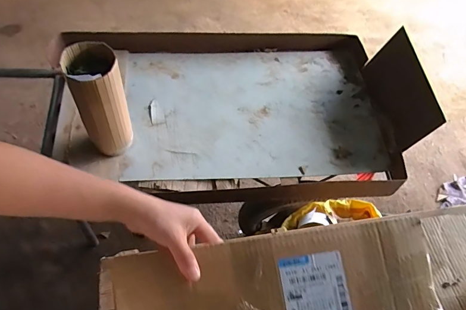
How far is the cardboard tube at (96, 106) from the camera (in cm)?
93.6
